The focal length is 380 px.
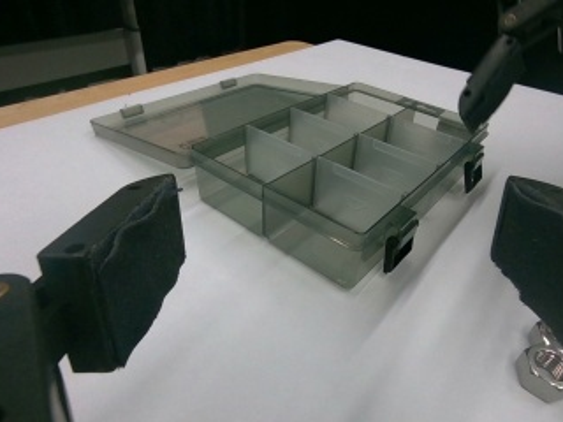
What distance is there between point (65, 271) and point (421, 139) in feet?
0.905

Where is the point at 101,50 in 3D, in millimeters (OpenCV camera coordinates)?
(-951, -854, 2097)

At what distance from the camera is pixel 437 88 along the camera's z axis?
0.513 meters

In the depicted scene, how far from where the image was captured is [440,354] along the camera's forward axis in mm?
177

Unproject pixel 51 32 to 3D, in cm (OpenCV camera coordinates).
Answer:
(-136.9, -107.1, 239.0)

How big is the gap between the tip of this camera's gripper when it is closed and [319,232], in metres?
0.082

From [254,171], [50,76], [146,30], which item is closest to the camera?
[254,171]

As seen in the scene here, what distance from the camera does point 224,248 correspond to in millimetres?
233

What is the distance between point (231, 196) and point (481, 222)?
0.176 m

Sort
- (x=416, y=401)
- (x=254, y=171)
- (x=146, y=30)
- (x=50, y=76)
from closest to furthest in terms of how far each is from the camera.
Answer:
(x=416, y=401) → (x=254, y=171) → (x=50, y=76) → (x=146, y=30)

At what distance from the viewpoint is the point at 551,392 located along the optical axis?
154 mm

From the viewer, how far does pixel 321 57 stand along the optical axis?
2.029 ft

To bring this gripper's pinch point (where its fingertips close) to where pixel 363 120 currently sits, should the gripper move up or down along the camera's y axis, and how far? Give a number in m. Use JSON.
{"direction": "up", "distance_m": 0.079}

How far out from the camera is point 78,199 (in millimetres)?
267

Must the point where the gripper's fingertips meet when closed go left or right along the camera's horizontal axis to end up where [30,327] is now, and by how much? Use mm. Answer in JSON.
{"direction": "left", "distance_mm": 56}

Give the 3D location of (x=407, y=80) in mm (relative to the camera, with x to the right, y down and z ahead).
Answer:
(183, -191, 542)

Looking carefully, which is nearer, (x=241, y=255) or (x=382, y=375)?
(x=382, y=375)

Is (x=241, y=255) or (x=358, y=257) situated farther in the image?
(x=241, y=255)

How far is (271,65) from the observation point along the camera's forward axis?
55.4cm

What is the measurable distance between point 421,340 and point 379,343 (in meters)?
0.022

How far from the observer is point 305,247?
214 millimetres

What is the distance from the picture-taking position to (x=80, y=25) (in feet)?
7.890

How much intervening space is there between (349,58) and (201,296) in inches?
21.09

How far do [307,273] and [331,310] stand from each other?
0.028 m

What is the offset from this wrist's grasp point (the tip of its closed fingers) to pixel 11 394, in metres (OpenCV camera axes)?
(-0.052, 0.020, -0.061)

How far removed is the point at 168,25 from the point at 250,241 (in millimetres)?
2685
